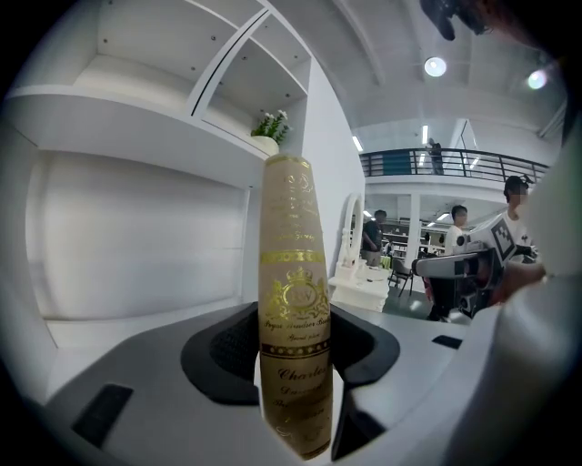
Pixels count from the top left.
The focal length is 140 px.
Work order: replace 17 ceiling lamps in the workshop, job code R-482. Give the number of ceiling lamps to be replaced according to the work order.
17 ceiling lamps
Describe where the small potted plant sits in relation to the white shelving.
The potted plant is on a shelf of the white shelving unit.
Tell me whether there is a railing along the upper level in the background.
Yes, a dark railing runs along the upper level.
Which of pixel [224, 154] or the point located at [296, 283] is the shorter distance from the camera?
The point located at [296, 283].
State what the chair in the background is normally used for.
A chair is normally used for sitting on.
